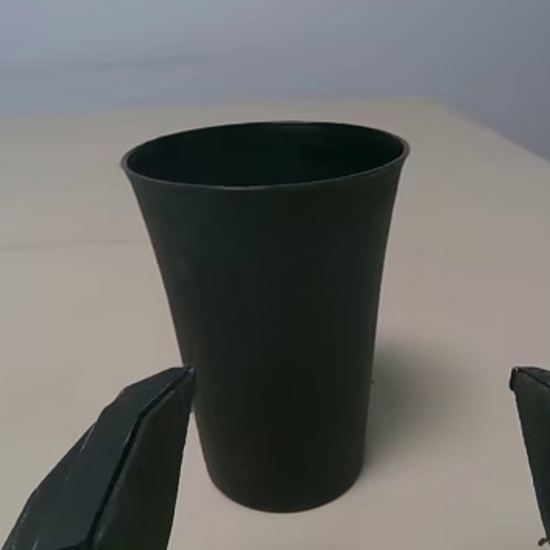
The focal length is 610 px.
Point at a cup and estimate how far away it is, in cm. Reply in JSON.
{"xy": [264, 312], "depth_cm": 17.2}
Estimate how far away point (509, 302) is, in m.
0.347
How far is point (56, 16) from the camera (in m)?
1.010
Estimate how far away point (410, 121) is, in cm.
83.0
